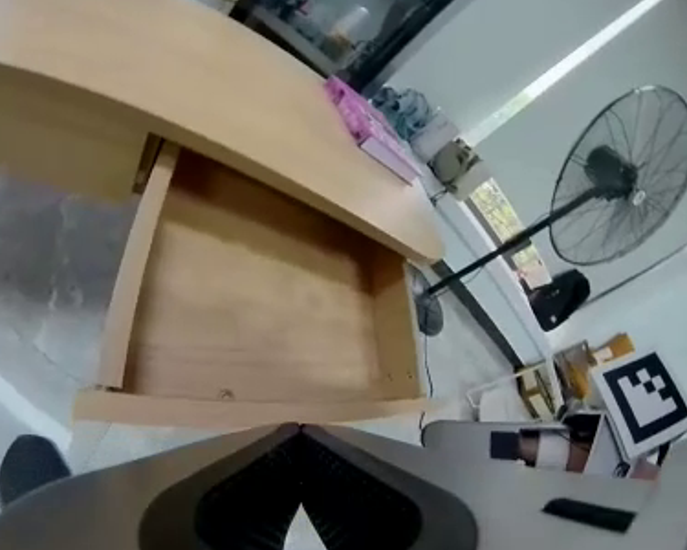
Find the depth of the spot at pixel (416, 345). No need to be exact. ~358 millimeters
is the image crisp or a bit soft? It's a bit soft, with fine detail blurred.
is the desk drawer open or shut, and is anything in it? The drawer is pulled open and looks empty.
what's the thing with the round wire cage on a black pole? a standing fan
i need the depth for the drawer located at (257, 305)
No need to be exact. ~279 millimeters
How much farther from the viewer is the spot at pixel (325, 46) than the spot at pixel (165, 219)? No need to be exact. ~344 millimeters
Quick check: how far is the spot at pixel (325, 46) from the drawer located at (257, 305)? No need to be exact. ~675 millimeters
